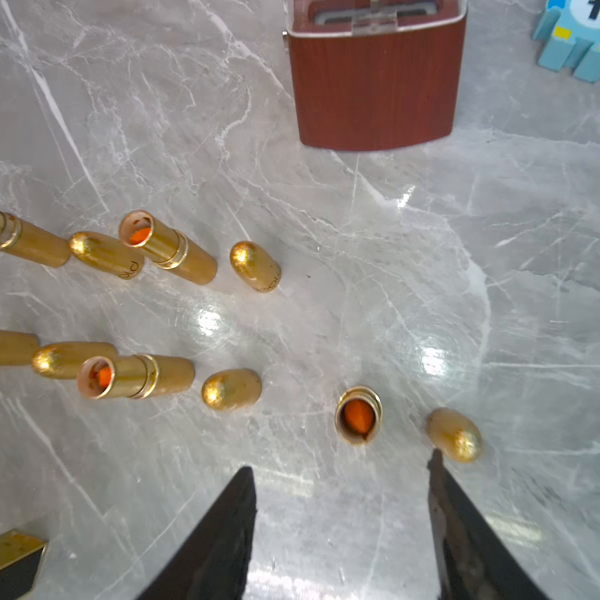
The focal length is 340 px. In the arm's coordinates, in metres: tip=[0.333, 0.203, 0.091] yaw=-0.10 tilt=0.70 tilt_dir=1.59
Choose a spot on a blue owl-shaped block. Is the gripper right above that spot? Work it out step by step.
Blue owl-shaped block: at (589, 31)
Spot straight below the gripper: (360, 437)
Offset right in the image ≈ 0.132 m
Offset up in the image ≈ 0.207 m
Image right, in the arm's axes = (cos(yaw), sin(yaw)) = (cos(-0.10), sin(-0.10)) = (0.995, -0.100)
Image up, in the arm's axes = (-sin(yaw), cos(yaw)) = (0.100, 0.995)
Move = offset right × image right + offset up × image up = 0.132 × (0.995, -0.100) + 0.207 × (0.100, 0.995) = (0.152, 0.193) m
Goal = tip + move = (0.333, 0.203) + (0.152, 0.193) = (0.485, 0.396) m
Length of the move = √(0.152² + 0.193²) = 0.246 m
Lined up (within 0.02 m)? 0.246 ≥ 0.02, so no
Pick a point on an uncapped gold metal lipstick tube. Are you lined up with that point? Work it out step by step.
Uncapped gold metal lipstick tube: at (358, 415)
Spot straight below the gripper: (360, 437)
Offset right in the image ≈ 0.002 m
Offset up in the image ≈ 0.015 m
Image right, in the arm's axes = (cos(yaw), sin(yaw)) = (cos(-0.10), sin(-0.10)) = (0.995, -0.100)
Image up, in the arm's axes = (-sin(yaw), cos(yaw)) = (0.100, 0.995)
Move = offset right × image right + offset up × image up = 0.002 × (0.995, -0.100) + 0.015 × (0.100, 0.995) = (0.003, 0.015) m
Goal = tip + move = (0.333, 0.203) + (0.003, 0.015) = (0.336, 0.218) m
Length of the move = √(0.003² + 0.015²) = 0.015 m
Lined up (within 0.02 m)? 0.015 < 0.02, so yes
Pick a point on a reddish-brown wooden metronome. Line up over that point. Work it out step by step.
Reddish-brown wooden metronome: at (377, 88)
Spot straight below the gripper: (360, 437)
Offset right in the image ≈ 0.011 m
Offset up in the image ≈ 0.167 m
Image right, in the arm's axes = (cos(yaw), sin(yaw)) = (cos(-0.10), sin(-0.10)) = (0.995, -0.100)
Image up, in the arm's axes = (-sin(yaw), cos(yaw)) = (0.100, 0.995)
Move = offset right × image right + offset up × image up = 0.011 × (0.995, -0.100) + 0.167 × (0.100, 0.995) = (0.028, 0.165) m
Goal = tip + move = (0.333, 0.203) + (0.028, 0.165) = (0.361, 0.368) m
Length of the move = √(0.028² + 0.165²) = 0.167 m
Lined up already (within 0.02 m)? 0.167 ≥ 0.02, so no
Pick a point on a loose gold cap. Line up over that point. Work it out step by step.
Loose gold cap: at (254, 268)
Spot straight below the gripper: (360, 437)
Offset right in the image ≈ -0.050 m
Offset up in the image ≈ 0.077 m
Image right, in the arm's axes = (cos(yaw), sin(yaw)) = (cos(-0.10), sin(-0.10)) = (0.995, -0.100)
Image up, in the arm's axes = (-sin(yaw), cos(yaw)) = (0.100, 0.995)
Move = offset right × image right + offset up × image up = -0.050 × (0.995, -0.100) + 0.077 × (0.100, 0.995) = (-0.042, 0.082) m
Goal = tip + move = (0.333, 0.203) + (-0.042, 0.082) = (0.291, 0.285) m
Length of the move = √((-0.042)² + 0.082²) = 0.092 m
Lined up already (within 0.02 m)? 0.092 ≥ 0.02, so no
